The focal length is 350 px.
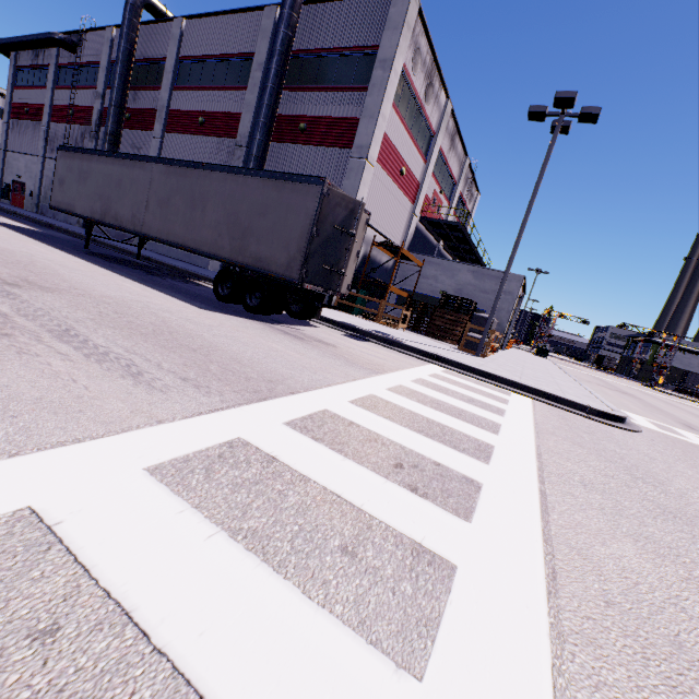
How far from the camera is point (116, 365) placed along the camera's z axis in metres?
3.69

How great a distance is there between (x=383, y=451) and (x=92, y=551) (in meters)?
2.43

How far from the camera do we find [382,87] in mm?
16438

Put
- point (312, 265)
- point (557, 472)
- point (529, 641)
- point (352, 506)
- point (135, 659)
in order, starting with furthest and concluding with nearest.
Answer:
point (312, 265) → point (557, 472) → point (352, 506) → point (529, 641) → point (135, 659)

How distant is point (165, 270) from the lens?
15.9 m

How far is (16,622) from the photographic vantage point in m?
1.23

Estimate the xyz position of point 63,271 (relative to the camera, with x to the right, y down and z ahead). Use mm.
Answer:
(-6735, -1842, 8242)

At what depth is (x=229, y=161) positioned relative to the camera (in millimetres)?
21156

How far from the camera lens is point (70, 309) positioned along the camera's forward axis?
5.25 metres

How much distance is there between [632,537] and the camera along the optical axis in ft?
10.5

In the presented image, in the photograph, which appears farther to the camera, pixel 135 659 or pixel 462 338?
pixel 462 338

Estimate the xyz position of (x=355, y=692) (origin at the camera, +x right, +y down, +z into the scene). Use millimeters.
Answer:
(23, 1289, 1312)

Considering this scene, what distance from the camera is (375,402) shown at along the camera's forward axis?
16.6ft

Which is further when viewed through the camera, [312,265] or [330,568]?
[312,265]

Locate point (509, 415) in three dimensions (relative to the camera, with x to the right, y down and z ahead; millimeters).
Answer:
(3080, 1272, 6727)

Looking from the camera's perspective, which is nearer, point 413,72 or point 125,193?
point 125,193

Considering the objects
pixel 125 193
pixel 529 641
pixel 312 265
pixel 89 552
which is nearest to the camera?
pixel 89 552

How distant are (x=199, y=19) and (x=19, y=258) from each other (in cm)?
2340

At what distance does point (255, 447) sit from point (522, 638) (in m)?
2.08

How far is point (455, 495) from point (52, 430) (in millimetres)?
3064

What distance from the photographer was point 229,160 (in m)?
21.2

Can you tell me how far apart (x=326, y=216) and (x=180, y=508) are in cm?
855

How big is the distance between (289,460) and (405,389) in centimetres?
390
